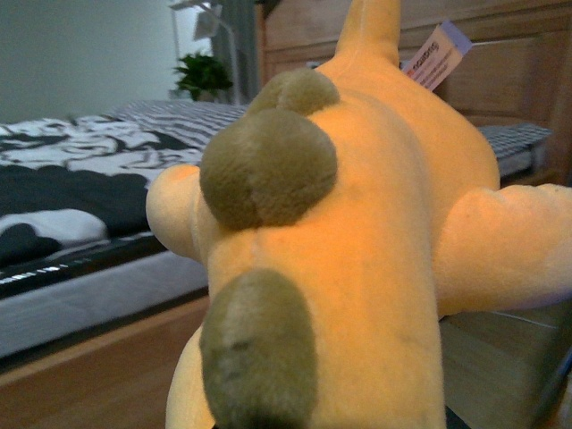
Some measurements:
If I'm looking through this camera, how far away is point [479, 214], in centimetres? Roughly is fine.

11

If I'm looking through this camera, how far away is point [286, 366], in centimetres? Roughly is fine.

5

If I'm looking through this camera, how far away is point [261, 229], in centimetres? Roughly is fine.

6

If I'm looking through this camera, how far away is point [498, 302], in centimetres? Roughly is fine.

11

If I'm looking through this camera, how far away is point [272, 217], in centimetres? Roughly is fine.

6

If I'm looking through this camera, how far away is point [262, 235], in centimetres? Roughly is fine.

6

